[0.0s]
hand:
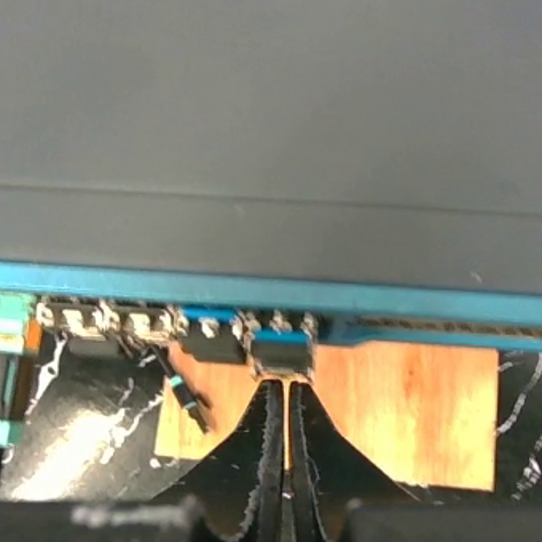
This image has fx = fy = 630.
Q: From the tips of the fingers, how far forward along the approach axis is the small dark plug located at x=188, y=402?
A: 137 mm or so.
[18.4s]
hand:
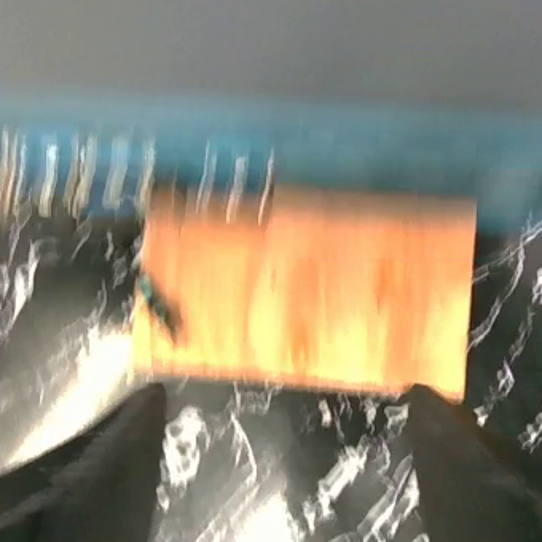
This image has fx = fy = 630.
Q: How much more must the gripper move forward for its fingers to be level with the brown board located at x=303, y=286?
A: The brown board located at x=303, y=286: 201 mm.
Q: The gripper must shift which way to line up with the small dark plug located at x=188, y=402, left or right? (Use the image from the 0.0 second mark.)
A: From what I can see, left.
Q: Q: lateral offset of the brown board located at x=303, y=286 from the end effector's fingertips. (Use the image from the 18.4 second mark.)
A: It's 9 mm right.
